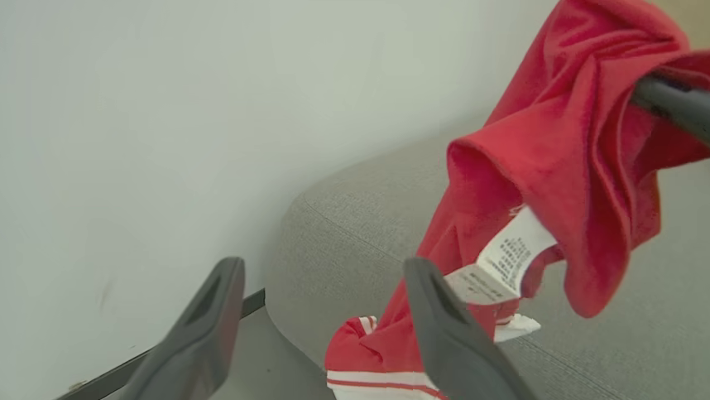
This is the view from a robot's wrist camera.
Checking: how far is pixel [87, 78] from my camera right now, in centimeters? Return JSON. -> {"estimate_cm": 39.3}
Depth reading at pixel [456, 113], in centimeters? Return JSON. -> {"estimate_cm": 108.2}
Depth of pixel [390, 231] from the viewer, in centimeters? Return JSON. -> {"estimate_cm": 48.1}
